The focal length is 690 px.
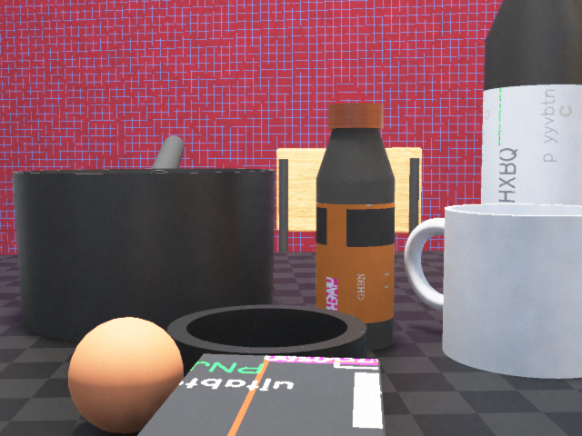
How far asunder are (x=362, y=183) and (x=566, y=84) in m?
0.19

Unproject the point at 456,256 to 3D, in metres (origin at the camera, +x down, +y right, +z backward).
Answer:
(0.019, 0.083, -0.351)

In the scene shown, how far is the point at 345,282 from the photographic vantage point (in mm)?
370

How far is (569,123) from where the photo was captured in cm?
46.3

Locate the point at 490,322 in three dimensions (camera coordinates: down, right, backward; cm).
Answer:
(5.0, 9.5, -33.5)

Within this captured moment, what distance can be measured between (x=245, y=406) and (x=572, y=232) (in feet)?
0.61

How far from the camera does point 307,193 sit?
80.68 inches

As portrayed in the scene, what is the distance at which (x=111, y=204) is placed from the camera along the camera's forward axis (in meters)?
0.38

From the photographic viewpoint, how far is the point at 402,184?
2.01m

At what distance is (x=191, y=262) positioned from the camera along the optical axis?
15.35 inches

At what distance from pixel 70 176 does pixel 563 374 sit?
0.27 metres

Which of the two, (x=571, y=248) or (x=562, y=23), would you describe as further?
(x=562, y=23)

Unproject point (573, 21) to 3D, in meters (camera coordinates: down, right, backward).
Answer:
(-0.129, 0.185, -0.460)

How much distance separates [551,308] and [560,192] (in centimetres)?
16.5

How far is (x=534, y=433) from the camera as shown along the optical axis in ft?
0.86

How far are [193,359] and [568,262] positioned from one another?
17.6 centimetres

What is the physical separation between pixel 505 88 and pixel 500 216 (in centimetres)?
17.8

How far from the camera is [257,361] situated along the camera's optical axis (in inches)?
10.16

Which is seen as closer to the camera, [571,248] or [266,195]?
[571,248]

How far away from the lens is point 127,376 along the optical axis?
242 millimetres
